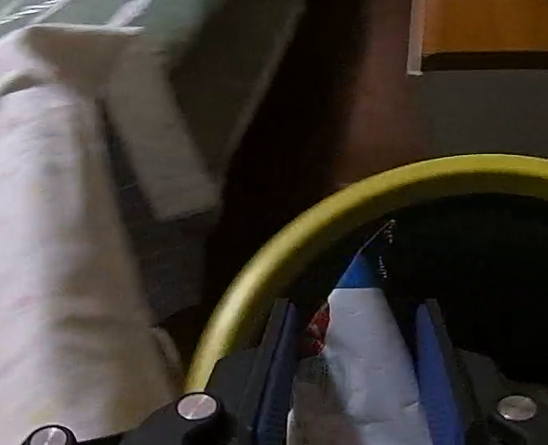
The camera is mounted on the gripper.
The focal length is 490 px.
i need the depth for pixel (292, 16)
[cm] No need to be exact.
129cm.
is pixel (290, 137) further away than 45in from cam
Yep
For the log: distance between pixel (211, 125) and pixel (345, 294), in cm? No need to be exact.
Approximately 86cm.
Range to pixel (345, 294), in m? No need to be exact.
The depth is 0.12m.
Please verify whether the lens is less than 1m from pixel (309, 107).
Nope
